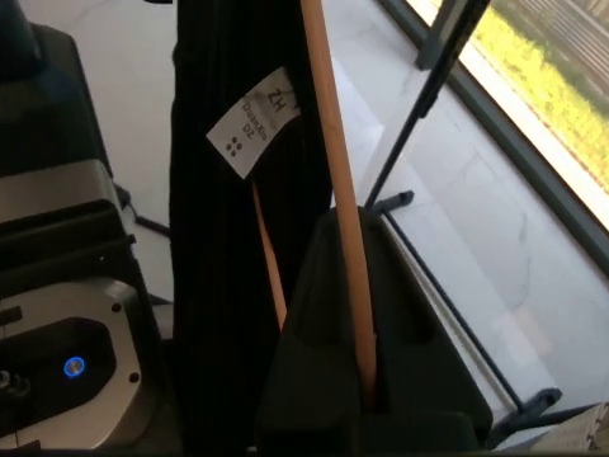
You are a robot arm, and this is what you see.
Prompt: What's the distance to the surface at (34, 314) from the camera position in metres? Round it.
Response: 0.31 metres

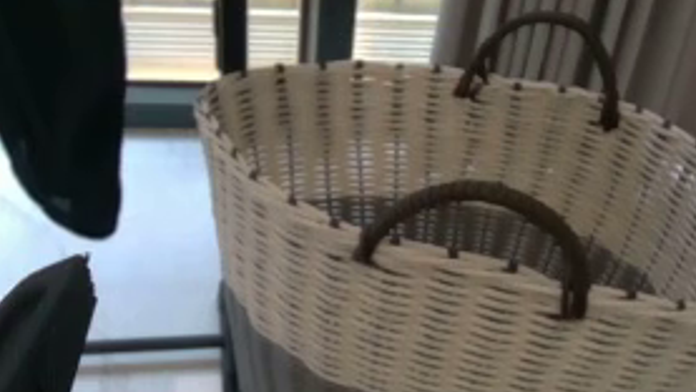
Prompt: What's the distance to the surface at (574, 353) from the camera position in metres? Round it.
Response: 0.65 metres

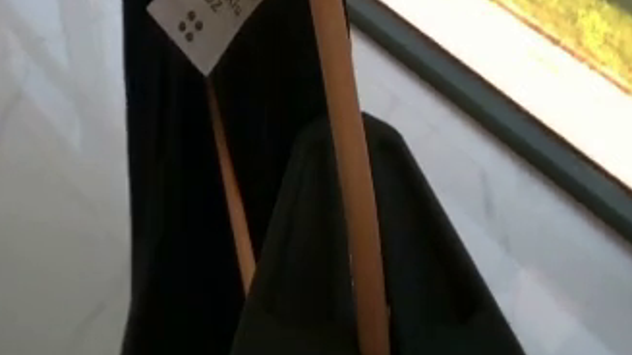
Prompt: What's the distance to the surface at (12, 247) from the camera position in metres? Round it.
Response: 1.00 metres

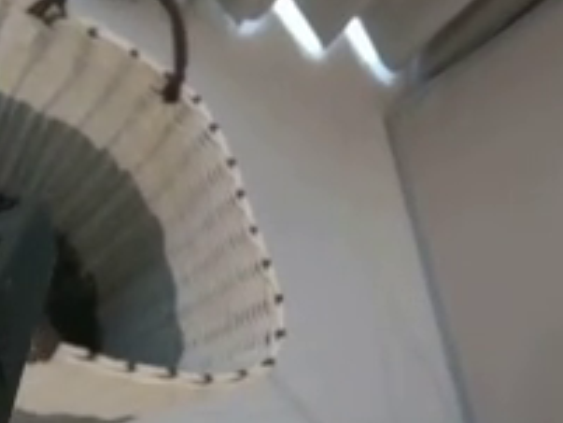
Prompt: What's the distance to the surface at (256, 57) from the camera position in metres? Round it.
Response: 2.38 metres

